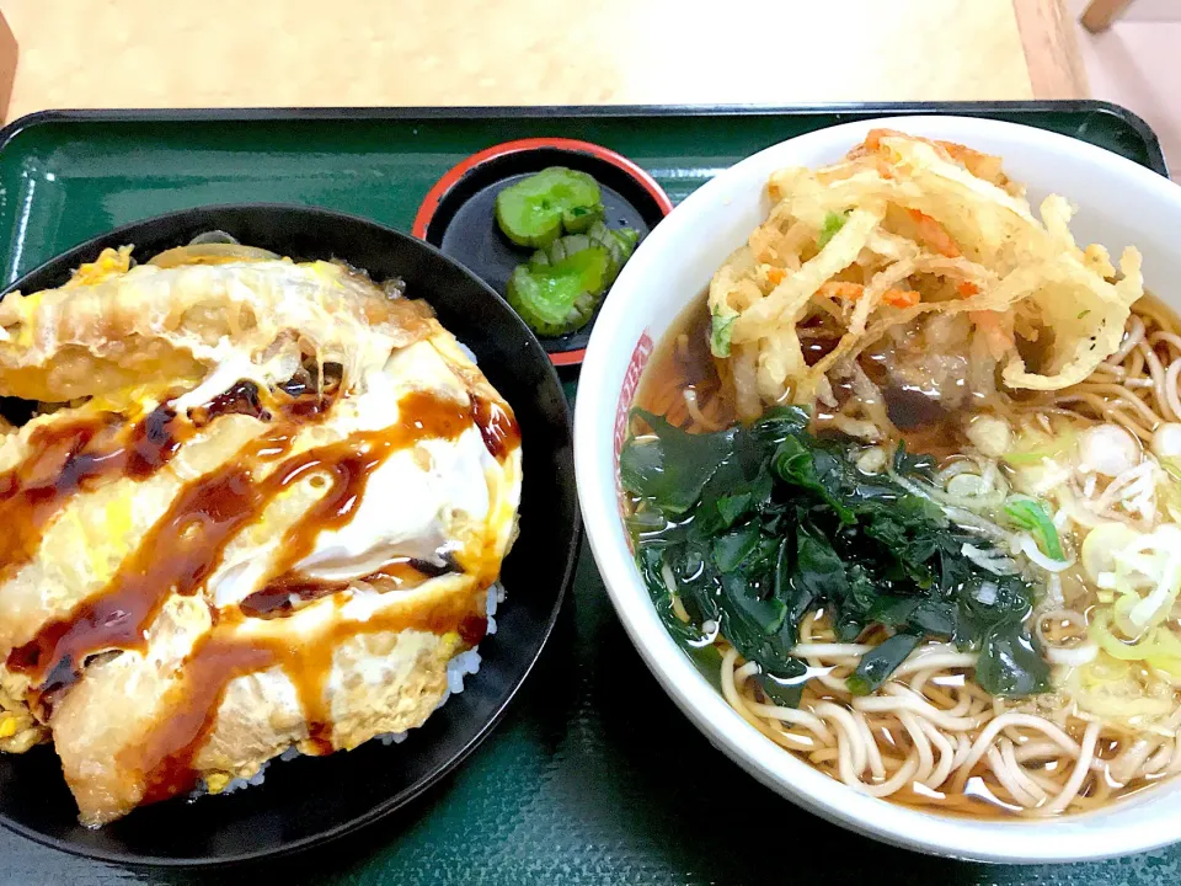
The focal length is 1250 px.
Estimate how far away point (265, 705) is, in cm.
30.0
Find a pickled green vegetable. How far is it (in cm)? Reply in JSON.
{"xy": [570, 278], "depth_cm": 38.9}
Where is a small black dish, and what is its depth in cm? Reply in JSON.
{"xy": [501, 170], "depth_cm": 41.7}
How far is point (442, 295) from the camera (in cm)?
37.0
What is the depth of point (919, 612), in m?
0.30
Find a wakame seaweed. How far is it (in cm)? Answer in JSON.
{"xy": [816, 555], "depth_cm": 29.9}
